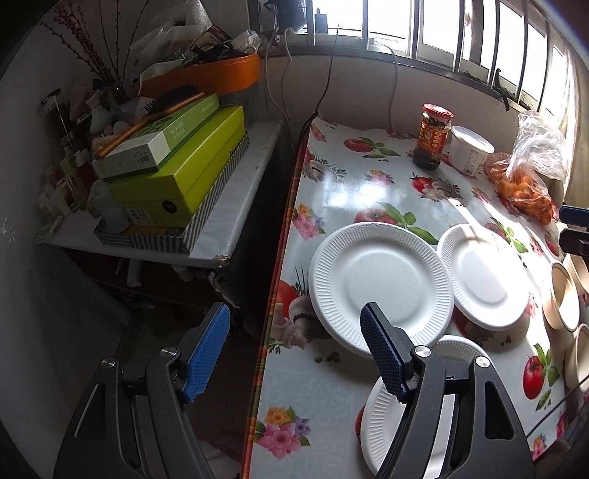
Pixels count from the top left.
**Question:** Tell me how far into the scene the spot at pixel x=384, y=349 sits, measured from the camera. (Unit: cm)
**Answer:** 7.9 cm.

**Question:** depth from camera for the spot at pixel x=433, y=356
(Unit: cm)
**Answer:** It's 6.5 cm away.

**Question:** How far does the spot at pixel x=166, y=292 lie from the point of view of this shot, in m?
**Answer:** Approximately 0.559 m.

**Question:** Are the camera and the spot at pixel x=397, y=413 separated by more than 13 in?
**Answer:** no

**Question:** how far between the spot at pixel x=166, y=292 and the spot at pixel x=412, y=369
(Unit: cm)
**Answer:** roughly 64.0 cm

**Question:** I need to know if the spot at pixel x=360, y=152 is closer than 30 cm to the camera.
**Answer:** no

